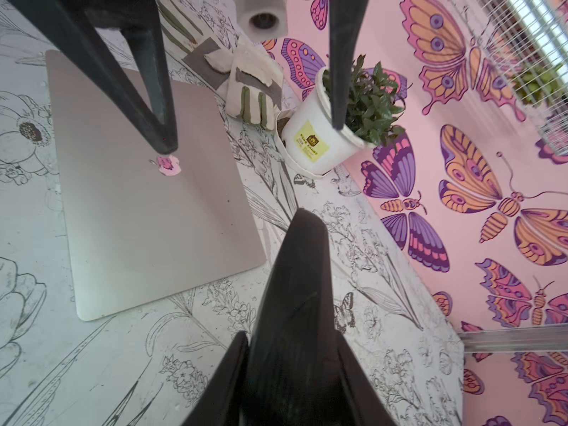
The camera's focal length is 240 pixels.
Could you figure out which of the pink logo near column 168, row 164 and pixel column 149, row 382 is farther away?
pink logo near column 168, row 164

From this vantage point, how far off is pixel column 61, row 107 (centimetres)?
28.3

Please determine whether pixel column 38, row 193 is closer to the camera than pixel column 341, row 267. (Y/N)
Y

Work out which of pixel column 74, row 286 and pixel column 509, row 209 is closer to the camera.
pixel column 74, row 286

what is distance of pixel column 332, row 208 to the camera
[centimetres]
52.3

